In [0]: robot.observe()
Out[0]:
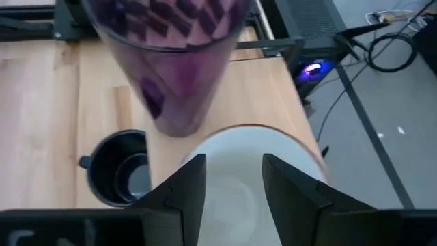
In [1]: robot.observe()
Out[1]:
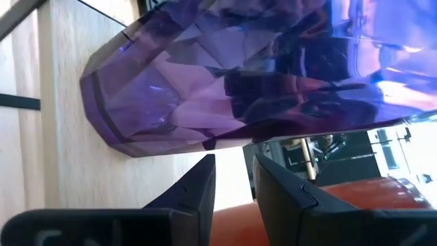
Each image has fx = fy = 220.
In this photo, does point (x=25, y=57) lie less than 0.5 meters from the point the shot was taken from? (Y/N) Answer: Y
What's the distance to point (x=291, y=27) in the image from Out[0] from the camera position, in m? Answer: 0.791 meters
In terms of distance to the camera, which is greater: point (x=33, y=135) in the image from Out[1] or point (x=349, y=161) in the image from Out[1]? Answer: point (x=349, y=161) in the image from Out[1]
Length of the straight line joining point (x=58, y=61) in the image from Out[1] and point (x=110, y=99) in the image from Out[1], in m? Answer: 0.028 meters
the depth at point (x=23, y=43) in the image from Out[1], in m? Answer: 0.210 meters
